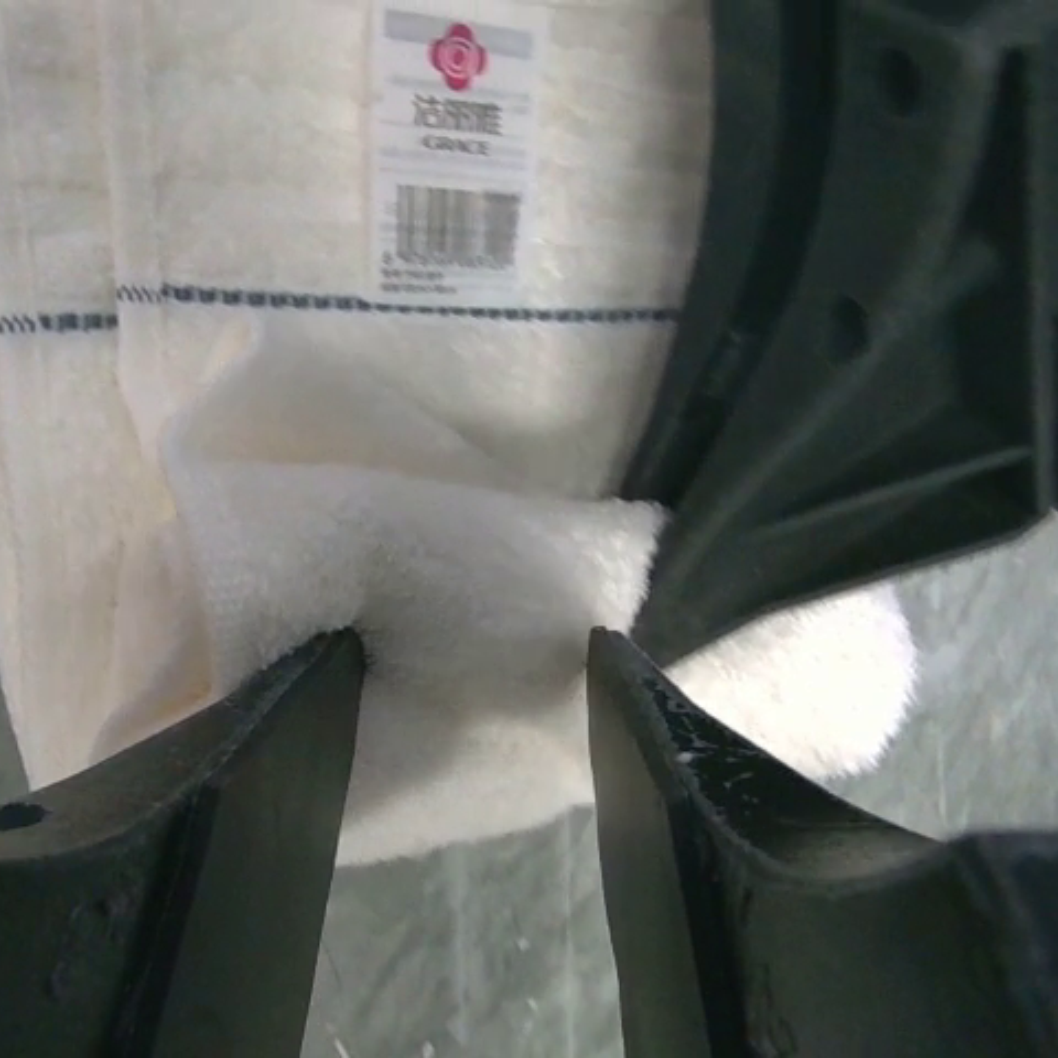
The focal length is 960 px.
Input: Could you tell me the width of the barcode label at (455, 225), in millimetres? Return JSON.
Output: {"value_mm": 13}
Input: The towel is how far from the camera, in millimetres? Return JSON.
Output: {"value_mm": 152}
